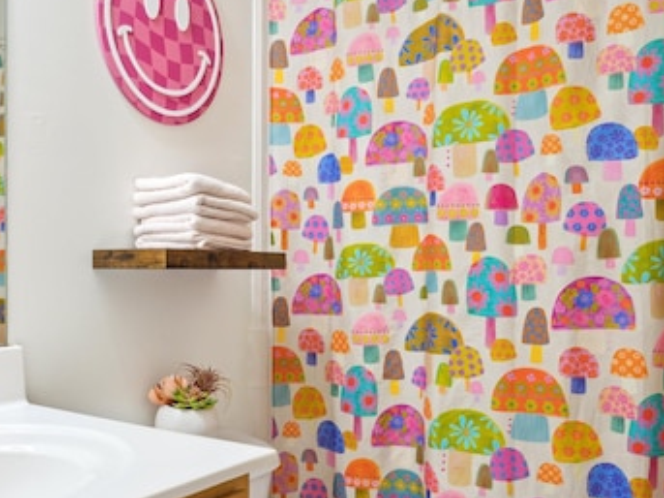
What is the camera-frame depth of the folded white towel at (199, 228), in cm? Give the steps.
Opposite edges: (136, 224), (251, 228)
Actual size across the line of sight ~ 24.2 cm
Apparent size = sqrt((251 - 136)**2 + (228 - 224)**2) = 115 px
Focal length ~ 680 px
Distance from the camera = focal length * actual size / apparent size = 680 * 24.2 / 115 = 143.1 cm
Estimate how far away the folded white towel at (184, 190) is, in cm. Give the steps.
Opposite edges: (132, 194), (247, 191)
Actual size across the line of sight ~ 24.4 cm
Apparent size = sqrt((247 - 132)**2 + (194 - 191)**2) = 115 px
Distance from the camera = focal length * actual size / apparent size = 680 * 24.4 / 115 = 144.3 cm
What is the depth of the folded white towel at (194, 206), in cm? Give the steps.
Opposite edges: (132, 209), (256, 212)
Actual size across the line of sight ~ 26.3 cm
Apparent size = sqrt((256 - 132)**2 + (212 - 209)**2) = 124 px
Distance from the camera = focal length * actual size / apparent size = 680 * 26.3 / 124 = 144.2 cm
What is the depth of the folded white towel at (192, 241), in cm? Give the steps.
Opposite edges: (134, 239), (251, 241)
Actual size across the line of sight ~ 24.4 cm
Apparent size = sqrt((251 - 134)**2 + (241 - 239)**2) = 117 px
Distance from the camera = focal length * actual size / apparent size = 680 * 24.4 / 117 = 141.8 cm
